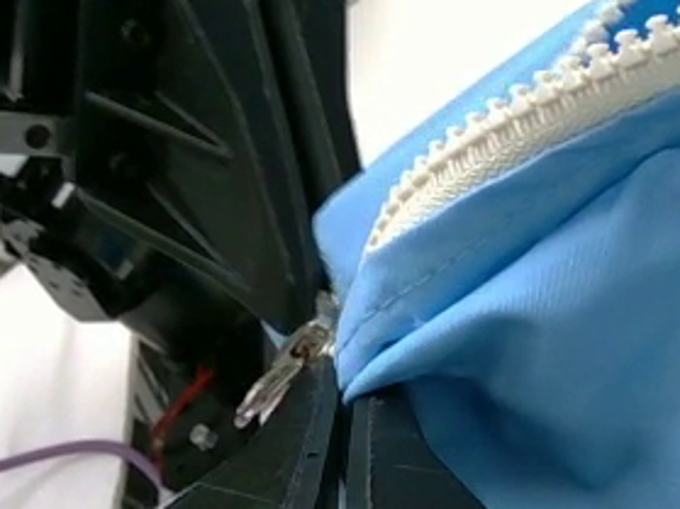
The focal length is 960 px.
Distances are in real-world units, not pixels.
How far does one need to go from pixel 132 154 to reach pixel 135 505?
34.3cm

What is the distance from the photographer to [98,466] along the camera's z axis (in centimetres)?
55.4

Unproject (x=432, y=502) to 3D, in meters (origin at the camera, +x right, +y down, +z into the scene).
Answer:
(0.009, 0.023, 0.088)

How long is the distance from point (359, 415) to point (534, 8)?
503mm

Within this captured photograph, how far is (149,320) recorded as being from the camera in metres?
0.509

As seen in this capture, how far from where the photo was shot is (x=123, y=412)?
57.5 cm

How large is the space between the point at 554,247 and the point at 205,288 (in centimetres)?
40.6

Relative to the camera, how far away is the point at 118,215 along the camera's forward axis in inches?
8.35

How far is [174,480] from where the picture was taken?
1.606 ft

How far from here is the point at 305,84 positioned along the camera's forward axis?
19.2 cm

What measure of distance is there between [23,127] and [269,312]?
85mm

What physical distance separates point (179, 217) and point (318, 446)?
0.376 ft

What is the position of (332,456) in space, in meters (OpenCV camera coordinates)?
(-0.001, 0.022, 0.105)

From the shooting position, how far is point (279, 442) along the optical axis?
0.106 m

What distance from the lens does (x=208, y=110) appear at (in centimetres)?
19.7

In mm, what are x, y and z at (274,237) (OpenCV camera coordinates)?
(-12, -3, 175)

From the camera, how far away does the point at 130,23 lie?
0.695ft
